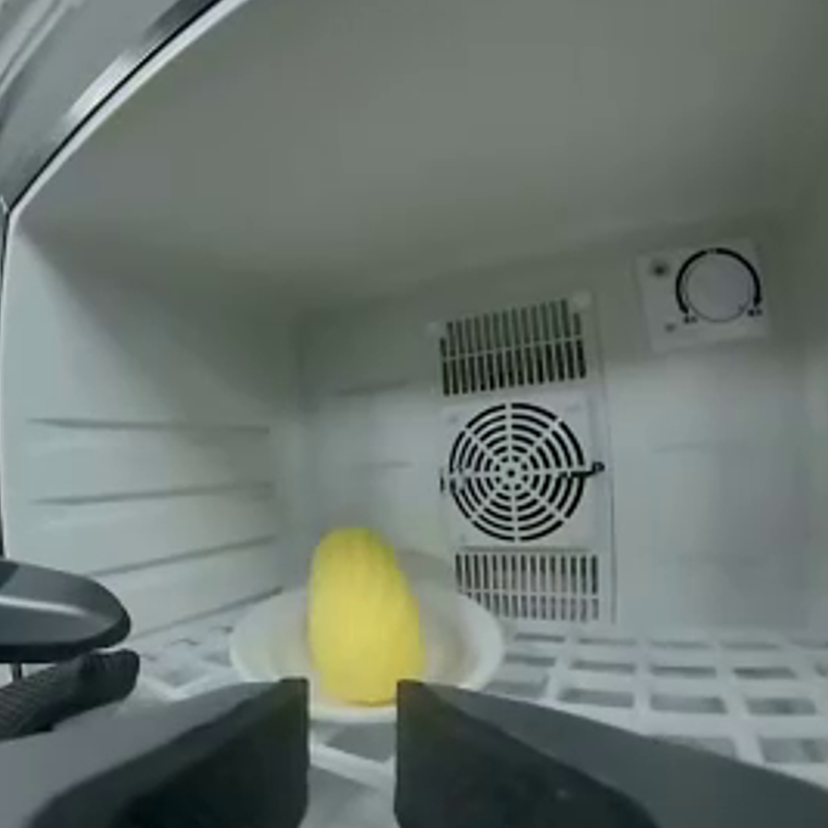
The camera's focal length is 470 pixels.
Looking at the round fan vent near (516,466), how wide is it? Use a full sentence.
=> The width of the round fan vent near (516,466) is 3.2in.
